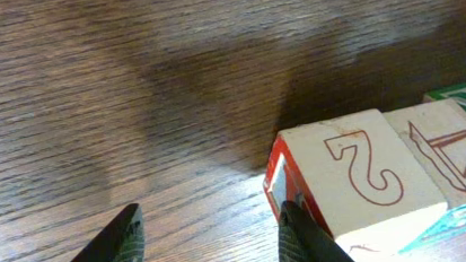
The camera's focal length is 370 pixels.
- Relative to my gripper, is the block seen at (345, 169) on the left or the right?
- Right
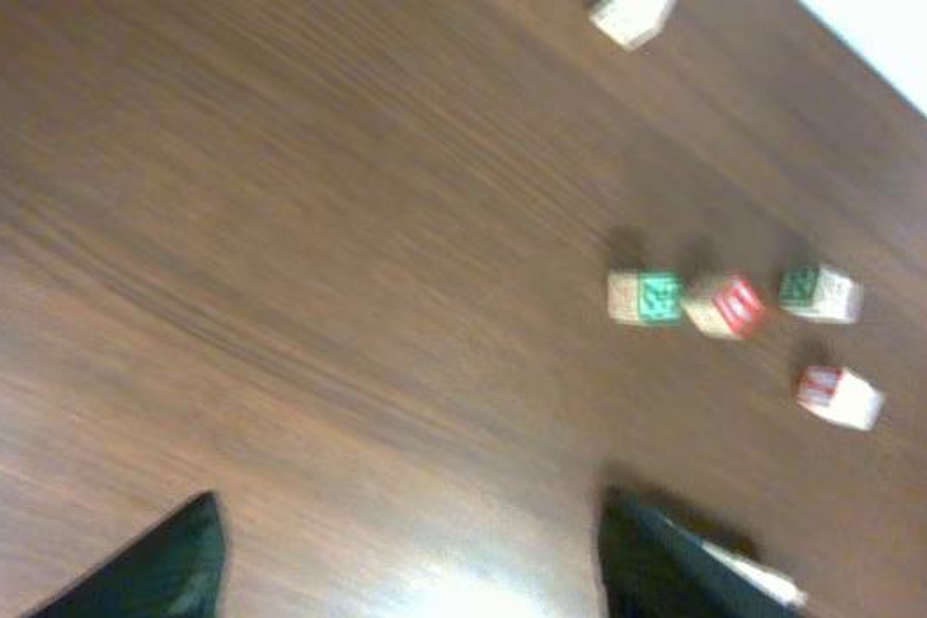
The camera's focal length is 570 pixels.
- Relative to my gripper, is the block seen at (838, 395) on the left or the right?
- Right
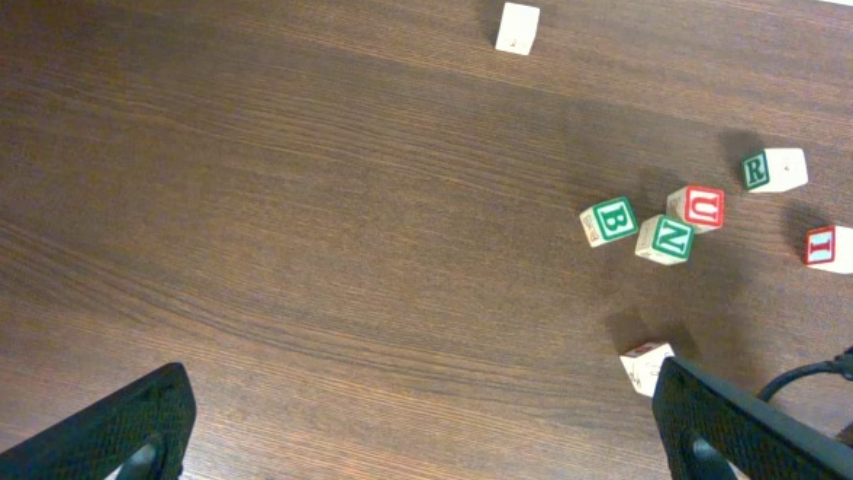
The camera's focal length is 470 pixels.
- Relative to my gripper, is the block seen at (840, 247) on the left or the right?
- Right
